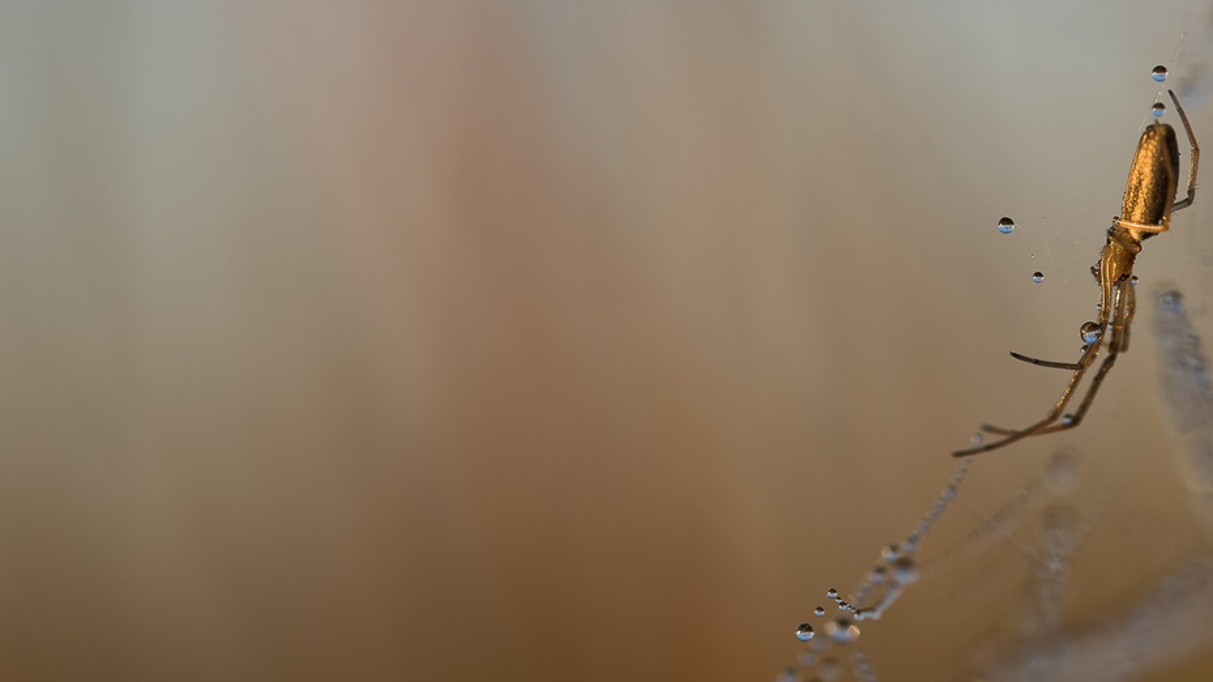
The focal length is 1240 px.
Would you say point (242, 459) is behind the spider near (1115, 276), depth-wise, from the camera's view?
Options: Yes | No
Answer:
Yes
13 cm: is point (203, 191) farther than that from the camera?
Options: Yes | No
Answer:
No
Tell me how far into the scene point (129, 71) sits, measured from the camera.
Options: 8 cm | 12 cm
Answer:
8 cm
